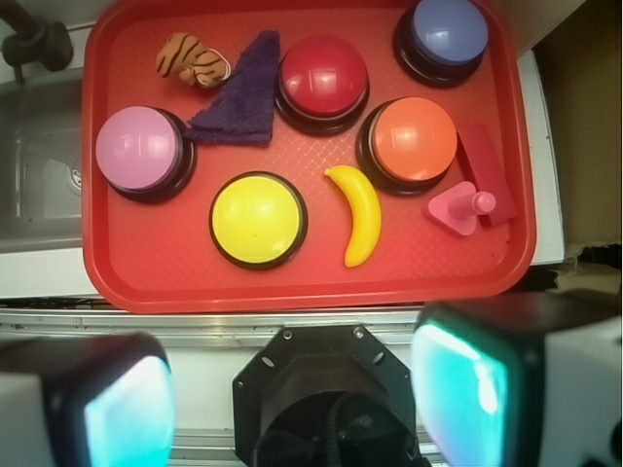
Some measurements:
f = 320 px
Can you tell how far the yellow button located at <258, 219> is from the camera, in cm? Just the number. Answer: 25.7
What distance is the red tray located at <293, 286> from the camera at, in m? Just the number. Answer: 0.289
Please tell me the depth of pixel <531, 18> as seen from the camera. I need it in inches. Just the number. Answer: 10.3
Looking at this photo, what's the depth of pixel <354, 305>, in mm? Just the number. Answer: 281
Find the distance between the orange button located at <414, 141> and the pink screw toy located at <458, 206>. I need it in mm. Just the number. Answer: 70
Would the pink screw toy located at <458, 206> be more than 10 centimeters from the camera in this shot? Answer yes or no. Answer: yes
